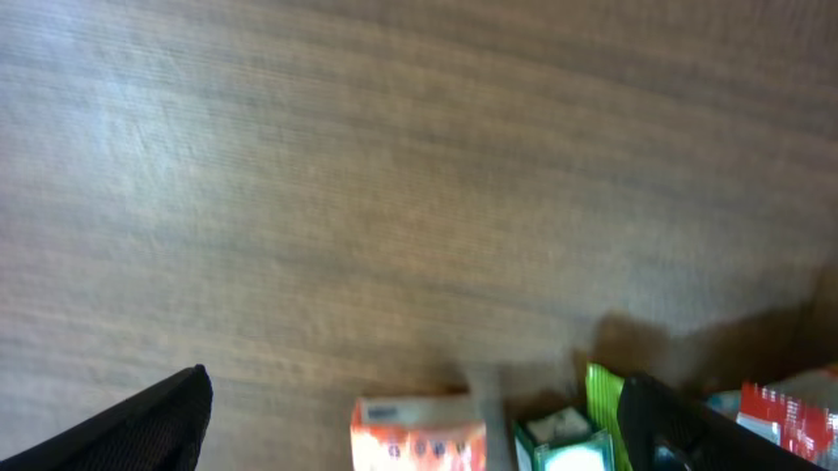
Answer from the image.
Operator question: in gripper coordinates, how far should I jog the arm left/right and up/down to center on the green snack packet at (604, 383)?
right by 7.7 cm / down by 5.6 cm
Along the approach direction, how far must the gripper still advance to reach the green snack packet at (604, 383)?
6.1 cm
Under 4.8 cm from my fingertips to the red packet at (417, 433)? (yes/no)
no
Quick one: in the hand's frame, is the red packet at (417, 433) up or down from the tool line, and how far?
down by 6.3 cm
